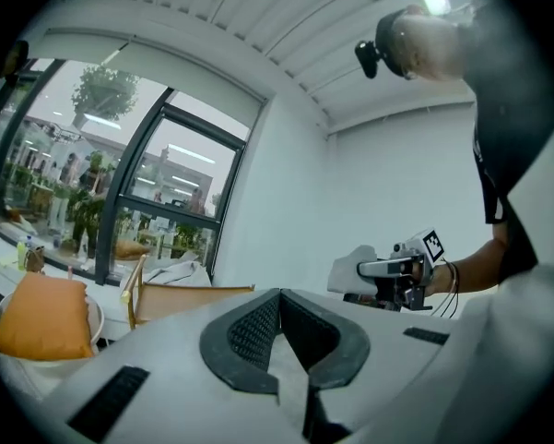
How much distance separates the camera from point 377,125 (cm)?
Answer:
Maybe 131.2 centimeters.
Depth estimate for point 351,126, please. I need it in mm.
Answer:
About 1488 millimeters from the camera.
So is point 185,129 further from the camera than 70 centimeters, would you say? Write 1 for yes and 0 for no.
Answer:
1
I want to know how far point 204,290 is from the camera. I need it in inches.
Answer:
I'd estimate 26.7 inches.
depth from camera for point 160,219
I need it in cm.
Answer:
It's about 92.4 centimeters away.
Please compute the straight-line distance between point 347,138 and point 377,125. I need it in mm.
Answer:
Looks like 429 millimeters.
